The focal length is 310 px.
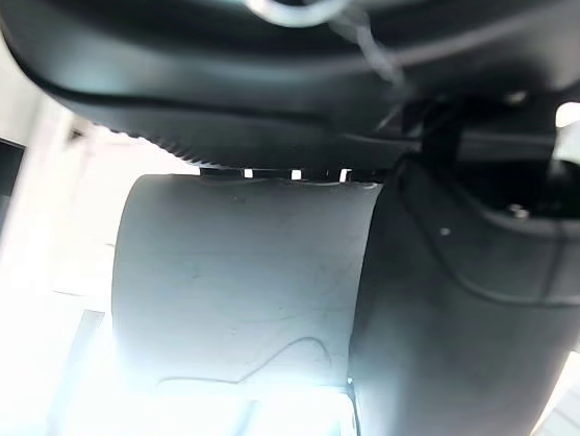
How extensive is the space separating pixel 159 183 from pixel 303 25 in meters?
0.049

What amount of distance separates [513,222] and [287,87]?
0.125 ft

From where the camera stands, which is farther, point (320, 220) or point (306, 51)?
point (320, 220)

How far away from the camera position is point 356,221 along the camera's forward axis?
7.5 cm

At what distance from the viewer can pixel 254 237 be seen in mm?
72

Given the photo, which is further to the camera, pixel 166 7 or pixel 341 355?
pixel 341 355

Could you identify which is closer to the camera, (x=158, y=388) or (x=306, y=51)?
(x=306, y=51)

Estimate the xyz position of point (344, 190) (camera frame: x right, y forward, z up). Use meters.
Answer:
(0.013, 0.078, 0.007)

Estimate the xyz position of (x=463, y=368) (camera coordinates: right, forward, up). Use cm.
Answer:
(2.8, 4.8, -2.4)

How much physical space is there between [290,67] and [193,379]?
0.069 metres

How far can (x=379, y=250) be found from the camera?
6.1cm

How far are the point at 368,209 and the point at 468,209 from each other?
32mm

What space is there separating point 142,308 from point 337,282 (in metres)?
0.045

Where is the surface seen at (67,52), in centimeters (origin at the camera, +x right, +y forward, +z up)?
(-3.4, 5.0, 2.5)

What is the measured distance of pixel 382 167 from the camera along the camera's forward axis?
0.073 m

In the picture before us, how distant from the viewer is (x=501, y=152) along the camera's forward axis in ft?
0.158

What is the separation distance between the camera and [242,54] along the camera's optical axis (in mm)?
47

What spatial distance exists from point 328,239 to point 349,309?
1.7cm

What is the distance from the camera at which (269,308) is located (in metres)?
0.070

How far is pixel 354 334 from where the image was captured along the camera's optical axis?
0.069 metres

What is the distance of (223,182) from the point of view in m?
0.078
